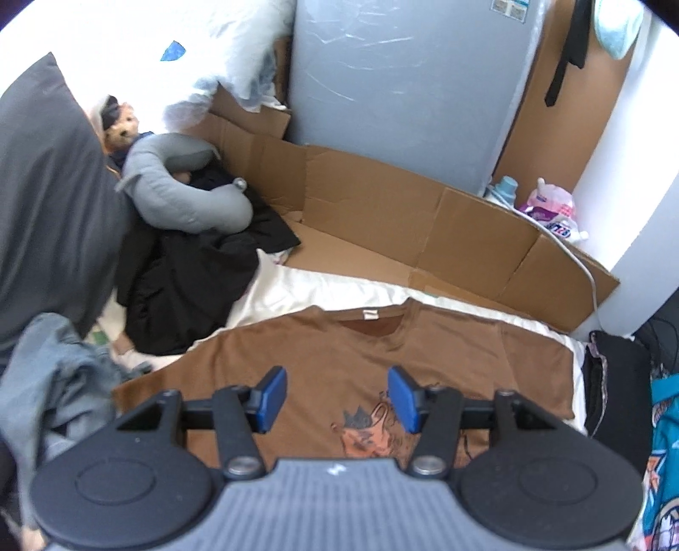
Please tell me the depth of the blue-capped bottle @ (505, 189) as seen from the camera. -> 58.4 centimeters.
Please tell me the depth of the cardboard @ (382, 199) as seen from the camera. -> 63.4 centimeters.
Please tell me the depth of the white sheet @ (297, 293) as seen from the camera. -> 59.0 centimeters.
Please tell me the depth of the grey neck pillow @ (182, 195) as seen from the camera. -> 46.8 centimeters.
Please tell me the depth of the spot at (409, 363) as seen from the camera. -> 52.1 centimeters.
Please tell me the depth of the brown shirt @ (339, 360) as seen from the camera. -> 51.5 centimeters.
